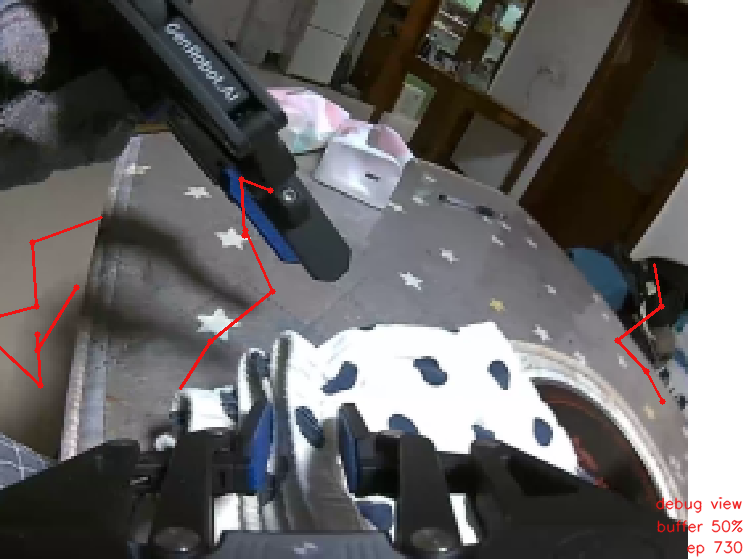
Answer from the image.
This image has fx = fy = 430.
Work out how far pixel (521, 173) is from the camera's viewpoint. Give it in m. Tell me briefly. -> 2.73 meters, roughly.
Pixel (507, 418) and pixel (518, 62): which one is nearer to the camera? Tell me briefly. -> Should be pixel (507, 418).
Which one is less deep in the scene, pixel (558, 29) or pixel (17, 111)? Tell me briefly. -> Pixel (17, 111) is closest.
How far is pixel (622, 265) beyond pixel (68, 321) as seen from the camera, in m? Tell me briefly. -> About 0.48 meters.
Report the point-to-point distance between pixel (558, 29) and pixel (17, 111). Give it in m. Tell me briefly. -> ~3.30 meters
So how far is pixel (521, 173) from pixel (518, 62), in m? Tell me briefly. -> The distance is about 0.90 meters.
